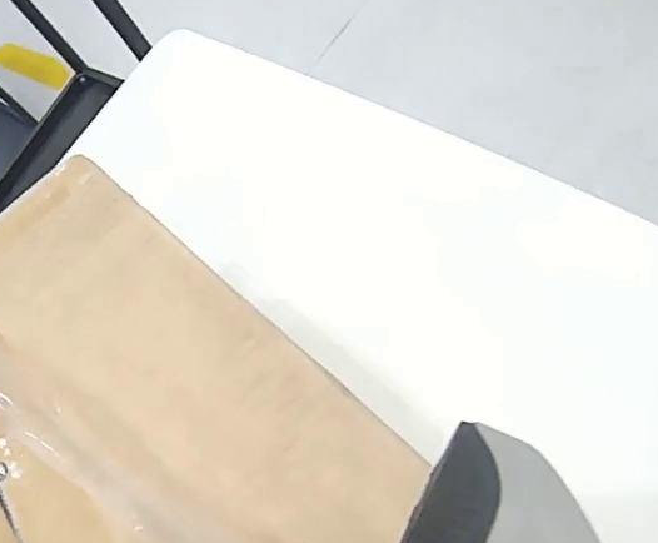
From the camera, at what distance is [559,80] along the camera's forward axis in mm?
1152

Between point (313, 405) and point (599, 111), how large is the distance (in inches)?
40.53

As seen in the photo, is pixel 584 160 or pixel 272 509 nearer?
pixel 272 509

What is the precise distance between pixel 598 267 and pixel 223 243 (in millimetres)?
248

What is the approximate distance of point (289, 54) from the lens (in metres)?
1.464

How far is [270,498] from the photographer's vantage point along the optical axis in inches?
6.81

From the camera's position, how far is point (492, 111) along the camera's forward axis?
117.0 cm

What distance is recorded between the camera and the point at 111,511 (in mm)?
182

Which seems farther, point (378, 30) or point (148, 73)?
point (378, 30)

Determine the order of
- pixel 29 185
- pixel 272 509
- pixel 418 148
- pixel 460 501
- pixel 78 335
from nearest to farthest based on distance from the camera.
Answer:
pixel 460 501 < pixel 272 509 < pixel 78 335 < pixel 418 148 < pixel 29 185

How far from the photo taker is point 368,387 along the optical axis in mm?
363

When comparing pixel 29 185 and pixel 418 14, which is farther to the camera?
pixel 418 14

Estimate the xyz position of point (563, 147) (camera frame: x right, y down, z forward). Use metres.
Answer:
(0.351, -0.178, 1.085)

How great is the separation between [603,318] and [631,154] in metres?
0.782

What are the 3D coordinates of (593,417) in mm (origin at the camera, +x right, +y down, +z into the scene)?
(124, 71, 313)

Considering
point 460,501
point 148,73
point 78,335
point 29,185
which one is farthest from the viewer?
point 29,185

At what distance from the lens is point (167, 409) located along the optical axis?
203mm

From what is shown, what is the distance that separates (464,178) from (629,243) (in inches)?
4.00

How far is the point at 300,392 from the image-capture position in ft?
0.629

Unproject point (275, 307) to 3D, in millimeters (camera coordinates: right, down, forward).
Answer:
(-35, 27, 420)

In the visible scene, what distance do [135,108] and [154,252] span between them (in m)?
0.408

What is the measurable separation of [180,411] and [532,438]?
0.192 meters

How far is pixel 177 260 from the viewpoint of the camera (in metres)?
0.245
